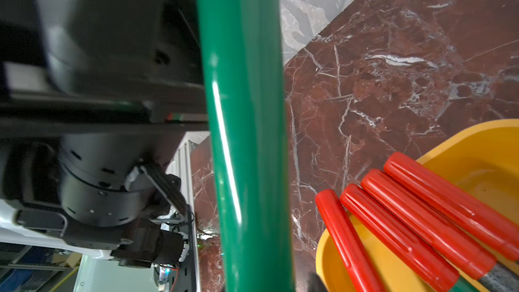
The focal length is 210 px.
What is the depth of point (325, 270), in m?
0.23
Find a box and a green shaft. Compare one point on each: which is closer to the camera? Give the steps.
Box: pixel (500, 141), depth ≈ 20.5 cm
Green shaft: pixel (245, 134), depth ≈ 5.3 cm
Depths: 5.3 < 20.5
Answer: green shaft
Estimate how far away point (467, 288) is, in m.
0.16
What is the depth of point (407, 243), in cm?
18.6
